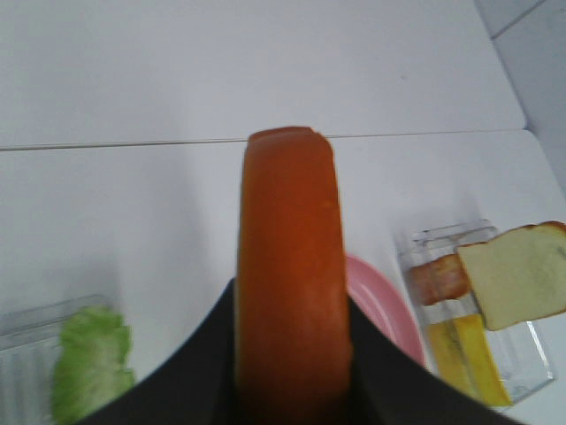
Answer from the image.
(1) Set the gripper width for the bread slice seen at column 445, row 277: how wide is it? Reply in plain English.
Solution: For the bread slice seen at column 445, row 277, the width is 1.6 in.
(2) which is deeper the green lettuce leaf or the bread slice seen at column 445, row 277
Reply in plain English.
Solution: Checking the green lettuce leaf against the bread slice seen at column 445, row 277, the farther from the camera turns out to be the bread slice.
